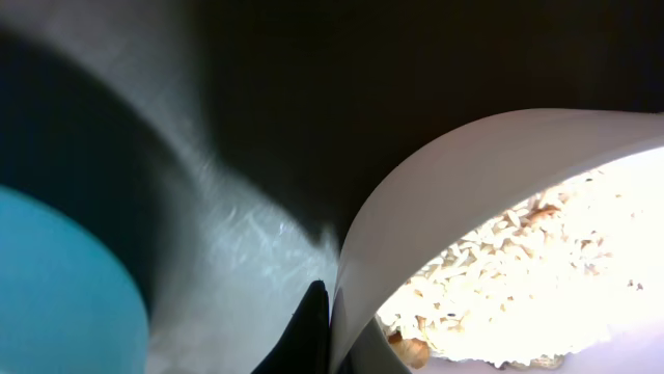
- pixel column 591, row 186 distance from viewpoint: 0.09 metres
- viewer distance to pixel column 173, row 117: 0.08 metres
- more distant of pixel column 503, row 323 / pixel column 500, row 104: Pixel column 503, row 323
- farther from viewpoint pixel column 289, row 272 vs pixel column 597, row 45: Pixel column 289, row 272
- camera depth of pixel column 553, row 32: 0.08 metres
- Distance (pixel column 597, row 45, pixel column 173, row 117): 0.11 metres
